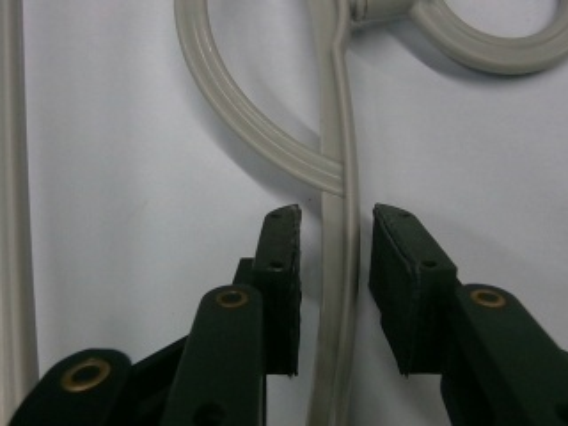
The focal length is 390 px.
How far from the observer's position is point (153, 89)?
5.18 inches

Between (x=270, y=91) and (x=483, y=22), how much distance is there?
72 millimetres

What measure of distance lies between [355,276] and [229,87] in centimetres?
5.6

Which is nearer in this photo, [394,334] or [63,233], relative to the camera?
[394,334]

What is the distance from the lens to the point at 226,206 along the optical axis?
4.60 inches

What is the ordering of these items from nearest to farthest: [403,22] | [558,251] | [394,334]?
[394,334] < [558,251] < [403,22]

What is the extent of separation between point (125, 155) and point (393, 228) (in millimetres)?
90

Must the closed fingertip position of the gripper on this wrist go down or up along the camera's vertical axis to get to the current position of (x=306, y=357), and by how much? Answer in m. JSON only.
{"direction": "down", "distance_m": 0.025}

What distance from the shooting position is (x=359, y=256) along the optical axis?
9.0 cm

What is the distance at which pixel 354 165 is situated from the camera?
9.2cm

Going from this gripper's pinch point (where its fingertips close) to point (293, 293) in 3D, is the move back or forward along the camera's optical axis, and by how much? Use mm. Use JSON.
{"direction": "back", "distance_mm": 36}

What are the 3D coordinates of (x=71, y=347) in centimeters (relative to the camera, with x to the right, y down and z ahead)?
(-6.0, 3.8, 11.2)

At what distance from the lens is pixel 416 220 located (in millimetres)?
82

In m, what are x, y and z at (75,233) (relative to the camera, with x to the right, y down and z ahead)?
(-0.064, 0.006, 0.122)

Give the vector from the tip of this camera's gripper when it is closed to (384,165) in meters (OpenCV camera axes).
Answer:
(0.015, -0.023, 0.001)

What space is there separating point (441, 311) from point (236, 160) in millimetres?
75

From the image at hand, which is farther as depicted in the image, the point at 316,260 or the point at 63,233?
the point at 63,233

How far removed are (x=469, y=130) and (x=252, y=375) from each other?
0.316 feet

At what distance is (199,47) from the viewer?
0.101 metres

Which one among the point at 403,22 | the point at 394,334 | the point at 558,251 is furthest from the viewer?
the point at 403,22

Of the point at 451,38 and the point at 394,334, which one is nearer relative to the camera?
the point at 394,334

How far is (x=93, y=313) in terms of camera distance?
114mm

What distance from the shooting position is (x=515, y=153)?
4.26 inches

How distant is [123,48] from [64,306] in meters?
0.088

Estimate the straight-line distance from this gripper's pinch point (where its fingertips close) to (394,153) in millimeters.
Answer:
32

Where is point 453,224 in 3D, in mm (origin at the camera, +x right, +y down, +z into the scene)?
(48, 3, 106)

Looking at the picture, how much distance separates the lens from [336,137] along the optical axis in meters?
0.094
